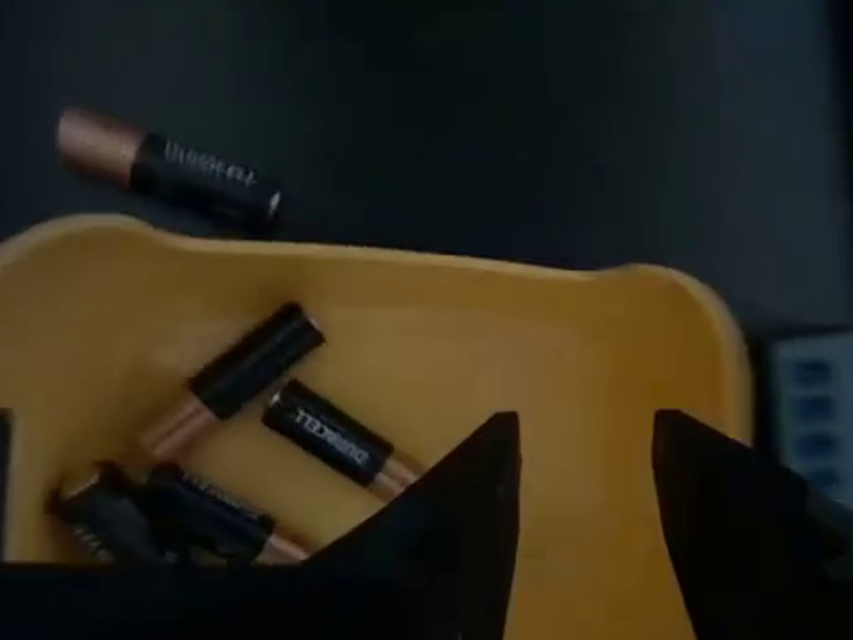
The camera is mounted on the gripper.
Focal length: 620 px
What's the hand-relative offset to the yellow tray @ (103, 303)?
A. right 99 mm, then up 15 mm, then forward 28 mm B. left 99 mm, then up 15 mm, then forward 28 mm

B.

